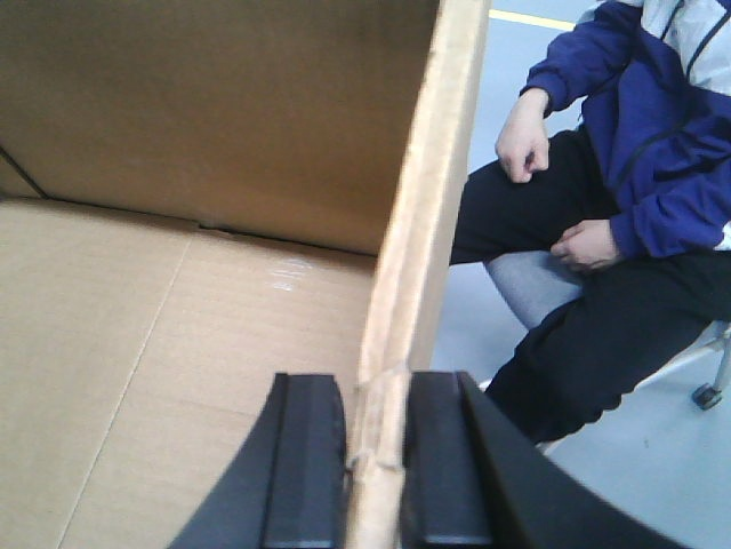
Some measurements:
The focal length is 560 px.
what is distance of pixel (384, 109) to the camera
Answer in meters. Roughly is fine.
0.25 m.

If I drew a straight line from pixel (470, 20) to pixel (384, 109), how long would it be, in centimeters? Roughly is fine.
10 cm.

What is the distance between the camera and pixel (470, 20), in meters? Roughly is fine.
0.15 m.

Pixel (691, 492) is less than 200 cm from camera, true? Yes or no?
Yes.

